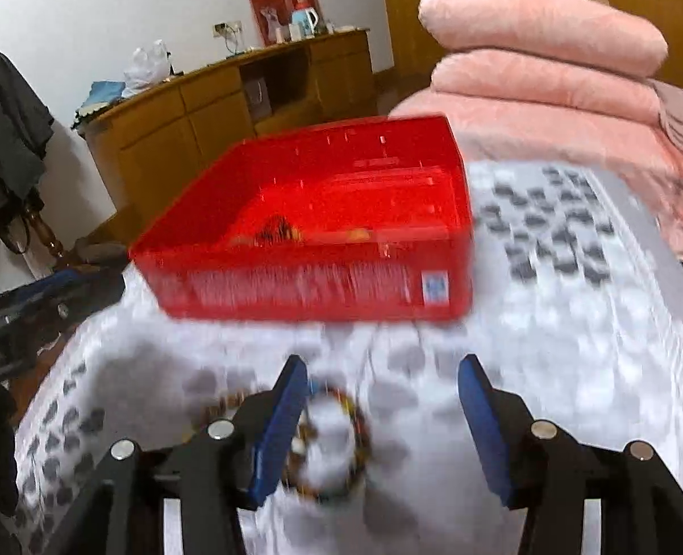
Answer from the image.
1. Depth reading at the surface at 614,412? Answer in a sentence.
The surface at 614,412 sits 0.13 meters from the camera.
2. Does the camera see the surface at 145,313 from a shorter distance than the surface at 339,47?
yep
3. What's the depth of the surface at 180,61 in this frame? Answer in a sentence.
The distance from the camera to the surface at 180,61 is 1.66 meters.
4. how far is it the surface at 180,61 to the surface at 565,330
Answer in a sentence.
Going straight from the surface at 180,61 to the surface at 565,330 covers 2.30 meters.
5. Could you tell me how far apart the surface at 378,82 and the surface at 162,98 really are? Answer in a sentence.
A string stretched from the surface at 378,82 to the surface at 162,98 would measure 2.51 meters.
